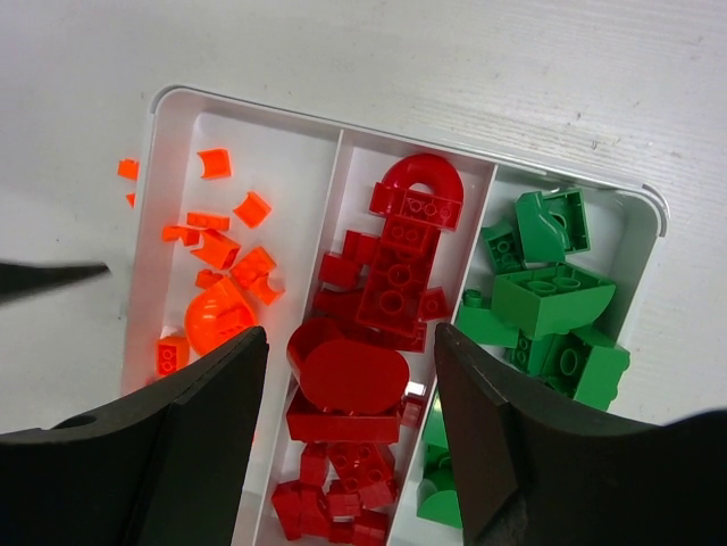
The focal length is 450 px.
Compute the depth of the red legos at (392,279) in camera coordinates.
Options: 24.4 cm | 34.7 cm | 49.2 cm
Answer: 24.4 cm
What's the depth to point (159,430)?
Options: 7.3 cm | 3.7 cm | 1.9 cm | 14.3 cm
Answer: 7.3 cm
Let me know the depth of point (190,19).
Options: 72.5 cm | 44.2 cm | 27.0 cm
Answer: 27.0 cm
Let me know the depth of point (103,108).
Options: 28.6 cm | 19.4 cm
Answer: 28.6 cm
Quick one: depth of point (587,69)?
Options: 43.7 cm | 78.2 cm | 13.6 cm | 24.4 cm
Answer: 24.4 cm
